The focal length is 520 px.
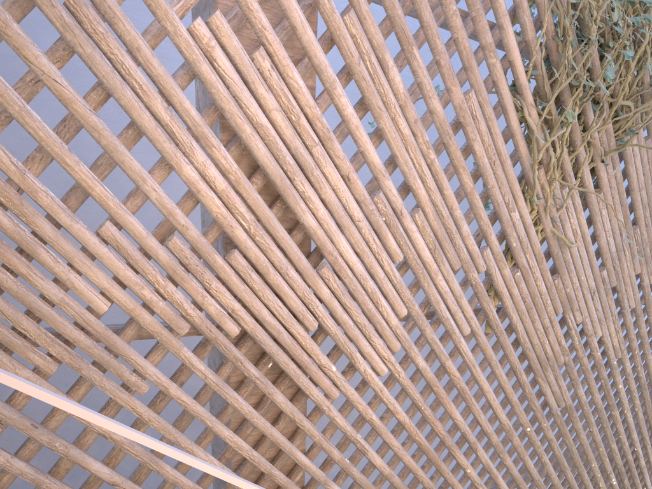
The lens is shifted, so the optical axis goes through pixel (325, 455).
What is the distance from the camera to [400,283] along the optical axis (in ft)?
4.78

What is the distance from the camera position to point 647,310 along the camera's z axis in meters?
2.38

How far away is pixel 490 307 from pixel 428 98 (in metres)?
0.64

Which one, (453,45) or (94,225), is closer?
(453,45)

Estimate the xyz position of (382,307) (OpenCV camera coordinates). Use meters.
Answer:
(0.16, -0.41, 1.45)

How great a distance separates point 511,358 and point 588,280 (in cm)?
48

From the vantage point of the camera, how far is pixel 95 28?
0.89 meters

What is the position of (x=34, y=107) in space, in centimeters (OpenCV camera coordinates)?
(-117, -139, 209)

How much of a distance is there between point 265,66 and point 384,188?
0.40m

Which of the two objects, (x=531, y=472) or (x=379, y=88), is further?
(x=531, y=472)

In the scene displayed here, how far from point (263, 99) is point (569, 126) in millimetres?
1036

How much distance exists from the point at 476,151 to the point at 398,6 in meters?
0.42

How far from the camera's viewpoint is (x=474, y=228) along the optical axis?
11.0ft

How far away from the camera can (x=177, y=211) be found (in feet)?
3.48

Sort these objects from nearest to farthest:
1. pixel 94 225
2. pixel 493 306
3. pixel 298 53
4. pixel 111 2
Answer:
pixel 111 2 → pixel 298 53 → pixel 493 306 → pixel 94 225

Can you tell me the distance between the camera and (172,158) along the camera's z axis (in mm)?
1022

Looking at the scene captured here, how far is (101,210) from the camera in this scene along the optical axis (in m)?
2.32

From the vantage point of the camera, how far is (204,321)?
1.17 meters

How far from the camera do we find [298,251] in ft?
4.09

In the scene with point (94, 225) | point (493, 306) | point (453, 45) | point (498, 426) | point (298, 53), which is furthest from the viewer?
point (94, 225)

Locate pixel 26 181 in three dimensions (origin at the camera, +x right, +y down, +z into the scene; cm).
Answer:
(-51, -47, 90)

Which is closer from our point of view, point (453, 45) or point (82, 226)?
point (82, 226)

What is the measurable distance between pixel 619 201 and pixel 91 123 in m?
1.84
